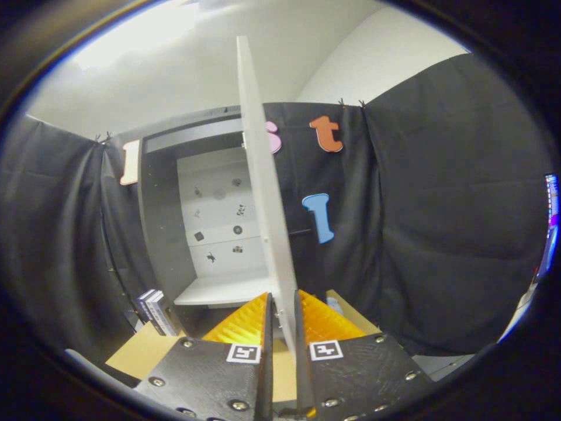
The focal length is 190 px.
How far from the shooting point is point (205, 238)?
2.437 feet

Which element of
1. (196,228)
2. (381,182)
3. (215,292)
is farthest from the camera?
(381,182)

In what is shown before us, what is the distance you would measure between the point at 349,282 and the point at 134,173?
136.4 centimetres

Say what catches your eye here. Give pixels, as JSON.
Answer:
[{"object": "tan board", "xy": [144, 353]}, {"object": "cabinet door", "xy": [260, 175]}]

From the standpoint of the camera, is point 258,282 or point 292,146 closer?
point 258,282

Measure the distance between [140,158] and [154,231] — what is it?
0.265m

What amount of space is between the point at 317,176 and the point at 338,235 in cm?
35.3

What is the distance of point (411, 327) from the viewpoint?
67.2 centimetres

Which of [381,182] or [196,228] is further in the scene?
[381,182]

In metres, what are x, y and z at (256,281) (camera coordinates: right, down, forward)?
(-0.086, 0.282, 0.621)

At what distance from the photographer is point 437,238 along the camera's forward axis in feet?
1.974

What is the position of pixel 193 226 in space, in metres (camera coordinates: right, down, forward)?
(-0.365, 0.074, 0.740)

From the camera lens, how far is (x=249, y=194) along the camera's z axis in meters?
0.782

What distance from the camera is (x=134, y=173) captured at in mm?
795

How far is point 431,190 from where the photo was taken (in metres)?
0.617

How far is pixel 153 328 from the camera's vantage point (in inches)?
25.55

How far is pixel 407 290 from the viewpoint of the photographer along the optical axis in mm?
754

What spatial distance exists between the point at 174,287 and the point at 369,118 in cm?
129.1
